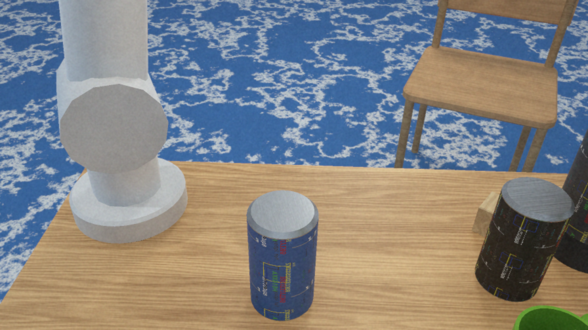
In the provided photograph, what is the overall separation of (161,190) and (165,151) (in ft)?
4.82

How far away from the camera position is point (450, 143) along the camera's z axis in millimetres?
2118

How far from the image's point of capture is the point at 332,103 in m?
2.39

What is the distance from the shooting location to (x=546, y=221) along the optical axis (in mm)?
454

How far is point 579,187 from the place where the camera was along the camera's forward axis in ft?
1.73

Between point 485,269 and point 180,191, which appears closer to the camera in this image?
point 485,269

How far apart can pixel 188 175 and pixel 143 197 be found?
0.365 feet

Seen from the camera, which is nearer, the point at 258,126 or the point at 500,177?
the point at 500,177

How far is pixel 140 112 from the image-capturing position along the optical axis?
50.6 centimetres

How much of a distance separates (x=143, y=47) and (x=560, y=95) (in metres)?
2.50

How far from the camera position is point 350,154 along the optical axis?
2040 mm

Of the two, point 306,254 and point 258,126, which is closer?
point 306,254

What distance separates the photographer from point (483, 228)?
598 mm

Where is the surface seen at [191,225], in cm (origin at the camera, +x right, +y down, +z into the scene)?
(-12.6, 7.5, 61.1)

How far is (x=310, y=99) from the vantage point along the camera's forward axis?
241.3 cm

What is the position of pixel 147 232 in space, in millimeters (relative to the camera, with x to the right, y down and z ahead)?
(-171, 79, 581)

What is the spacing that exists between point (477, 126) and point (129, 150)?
1991 mm
